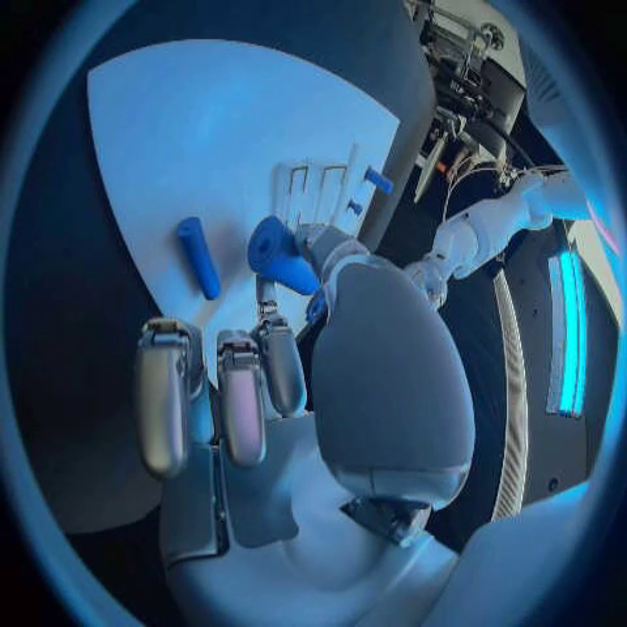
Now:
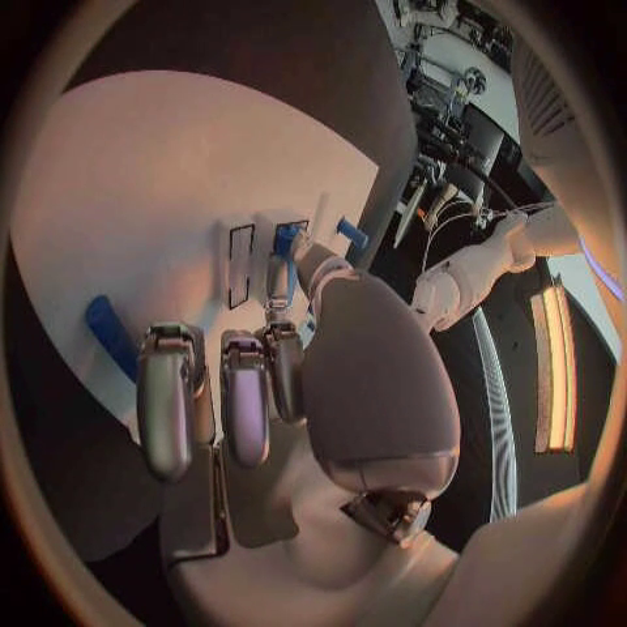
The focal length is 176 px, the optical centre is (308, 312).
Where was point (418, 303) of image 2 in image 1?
[439, 249]
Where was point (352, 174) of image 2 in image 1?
[376, 127]
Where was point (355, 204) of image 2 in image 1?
[380, 155]
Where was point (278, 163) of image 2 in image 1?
[321, 119]
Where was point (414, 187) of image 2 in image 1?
[434, 140]
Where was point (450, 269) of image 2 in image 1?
[469, 220]
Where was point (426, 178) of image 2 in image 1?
[446, 131]
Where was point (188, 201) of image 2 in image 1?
[258, 147]
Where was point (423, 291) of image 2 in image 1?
[443, 239]
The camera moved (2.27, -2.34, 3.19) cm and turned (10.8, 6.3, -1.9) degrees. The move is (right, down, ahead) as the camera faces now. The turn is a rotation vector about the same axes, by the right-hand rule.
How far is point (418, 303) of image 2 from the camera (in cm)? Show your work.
Same point in image 1: (439, 249)
Lens distortion: too large to triangulate
Depth: about 33.0 cm
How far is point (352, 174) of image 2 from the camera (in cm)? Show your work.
Same point in image 1: (376, 127)
Lens distortion: too large to triangulate
Depth: about 19.9 cm
